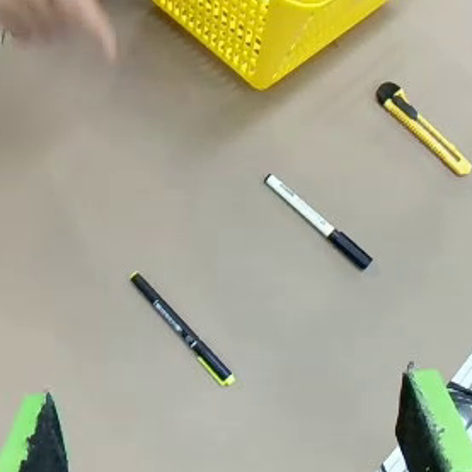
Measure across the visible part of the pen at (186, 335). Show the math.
Real span ≈ 13.3 cm
Edges: (132, 276), (231, 384)
Span in the image = sqrt((231 - 132)^2 + (384 - 276)^2) = 147 px
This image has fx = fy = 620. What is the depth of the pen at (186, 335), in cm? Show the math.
Distance = focal length * real span / span in the image = 620 * 13.3 / 147 = 56.1 cm
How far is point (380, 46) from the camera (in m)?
0.74
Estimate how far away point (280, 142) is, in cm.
65.6
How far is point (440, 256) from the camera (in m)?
0.62
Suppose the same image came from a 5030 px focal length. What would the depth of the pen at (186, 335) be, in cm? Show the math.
Distance = focal length * real span / span in the image = 5030 * 13.3 / 147 = 455.1 cm
